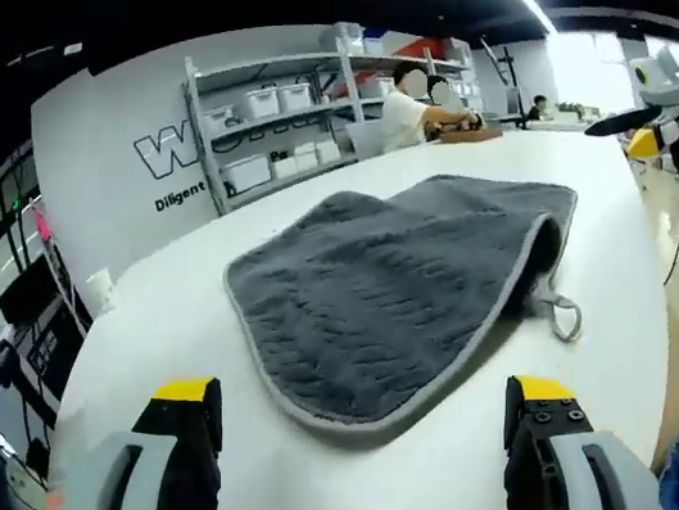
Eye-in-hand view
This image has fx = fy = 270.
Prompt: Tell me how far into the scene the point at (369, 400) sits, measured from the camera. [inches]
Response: 5.3 in.

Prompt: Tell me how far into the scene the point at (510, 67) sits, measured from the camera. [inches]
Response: 59.4 in.

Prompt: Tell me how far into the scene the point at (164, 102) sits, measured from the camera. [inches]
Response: 76.7 in.

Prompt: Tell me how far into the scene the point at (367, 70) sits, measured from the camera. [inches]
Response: 118.9 in.

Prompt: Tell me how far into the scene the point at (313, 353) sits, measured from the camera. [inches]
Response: 7.2 in.

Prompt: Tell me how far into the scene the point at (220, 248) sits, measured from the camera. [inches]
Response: 21.9 in.

